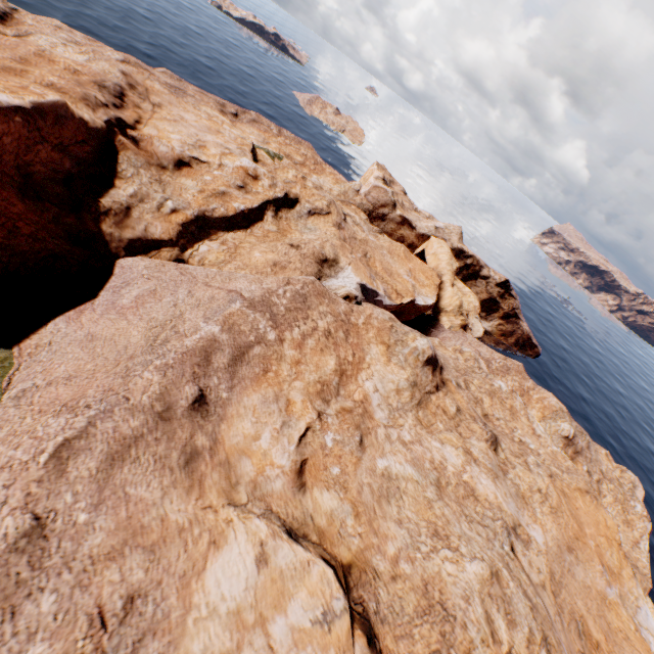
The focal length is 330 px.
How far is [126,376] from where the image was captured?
15039 millimetres

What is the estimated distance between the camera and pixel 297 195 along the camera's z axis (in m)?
37.7

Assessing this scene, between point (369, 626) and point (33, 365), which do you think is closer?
point (369, 626)

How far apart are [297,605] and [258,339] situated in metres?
12.5

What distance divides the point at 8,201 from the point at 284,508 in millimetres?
20265

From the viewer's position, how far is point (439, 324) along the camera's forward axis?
48844 mm

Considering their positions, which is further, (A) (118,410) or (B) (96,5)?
(B) (96,5)

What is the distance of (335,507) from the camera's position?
1642 cm

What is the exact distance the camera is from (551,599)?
1897 centimetres

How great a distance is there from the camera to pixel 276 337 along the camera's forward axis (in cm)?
2064

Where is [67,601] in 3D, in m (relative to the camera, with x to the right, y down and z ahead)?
(-7.46, 7.90, 9.41)

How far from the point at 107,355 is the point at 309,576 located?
1381cm

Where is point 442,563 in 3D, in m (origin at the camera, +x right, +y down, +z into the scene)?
(5.61, 11.45, 15.83)

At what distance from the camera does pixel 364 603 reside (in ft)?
46.9

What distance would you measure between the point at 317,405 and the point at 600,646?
21950 millimetres

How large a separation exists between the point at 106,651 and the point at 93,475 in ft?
16.5

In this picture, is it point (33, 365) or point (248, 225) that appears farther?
point (248, 225)

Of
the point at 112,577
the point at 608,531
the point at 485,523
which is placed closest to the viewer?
the point at 112,577

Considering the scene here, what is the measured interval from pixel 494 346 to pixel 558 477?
42.2 meters

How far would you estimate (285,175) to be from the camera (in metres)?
38.9

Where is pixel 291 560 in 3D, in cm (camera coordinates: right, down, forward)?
(-141, 933, 1307)

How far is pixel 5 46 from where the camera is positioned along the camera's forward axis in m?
23.4

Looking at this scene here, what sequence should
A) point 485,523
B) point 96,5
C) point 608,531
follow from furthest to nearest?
point 96,5
point 608,531
point 485,523
